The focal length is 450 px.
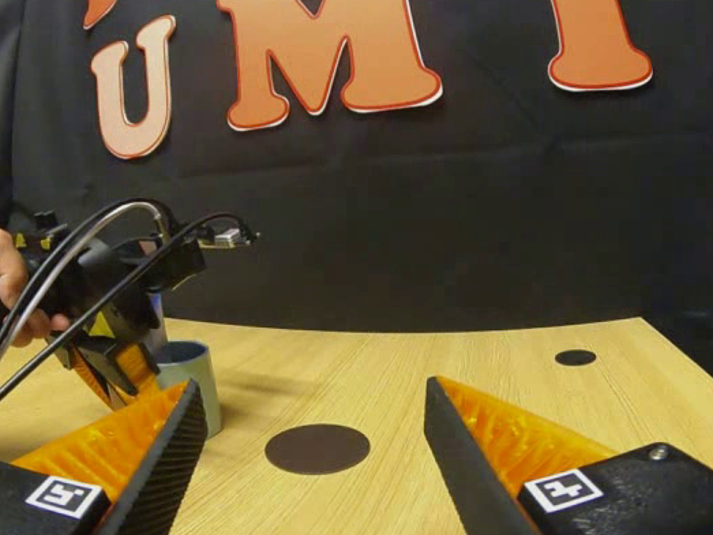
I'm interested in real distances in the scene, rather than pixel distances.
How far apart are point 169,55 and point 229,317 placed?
1.928ft

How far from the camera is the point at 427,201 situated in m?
0.604

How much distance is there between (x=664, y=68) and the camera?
0.417 meters

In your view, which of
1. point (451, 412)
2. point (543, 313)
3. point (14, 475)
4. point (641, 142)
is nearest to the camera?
point (14, 475)

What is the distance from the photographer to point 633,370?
1.303ft

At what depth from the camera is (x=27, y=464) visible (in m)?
0.080

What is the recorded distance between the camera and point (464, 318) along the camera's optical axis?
2.111 ft

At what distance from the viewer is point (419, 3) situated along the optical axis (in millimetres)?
501

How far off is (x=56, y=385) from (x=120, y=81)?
71.9 cm

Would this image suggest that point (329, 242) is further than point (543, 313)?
Yes

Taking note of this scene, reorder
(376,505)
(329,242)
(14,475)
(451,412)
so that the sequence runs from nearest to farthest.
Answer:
1. (14,475)
2. (451,412)
3. (376,505)
4. (329,242)

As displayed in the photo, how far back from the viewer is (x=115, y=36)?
2.379 ft

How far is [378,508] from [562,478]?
21.2cm

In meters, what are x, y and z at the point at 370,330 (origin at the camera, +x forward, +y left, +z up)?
(0.704, -0.023, -0.118)

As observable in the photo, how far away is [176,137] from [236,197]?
0.189 metres

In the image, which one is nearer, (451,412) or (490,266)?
(451,412)

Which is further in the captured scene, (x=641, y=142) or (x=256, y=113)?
(x=256, y=113)

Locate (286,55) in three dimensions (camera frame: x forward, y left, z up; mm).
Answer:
(593, 103, 369)

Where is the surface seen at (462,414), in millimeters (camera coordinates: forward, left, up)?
(130, -34, -54)

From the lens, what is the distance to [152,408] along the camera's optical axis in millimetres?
129

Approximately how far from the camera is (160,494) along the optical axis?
0.315 ft

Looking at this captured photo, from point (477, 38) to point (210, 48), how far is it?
1.518ft

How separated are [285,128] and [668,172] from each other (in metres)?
0.579
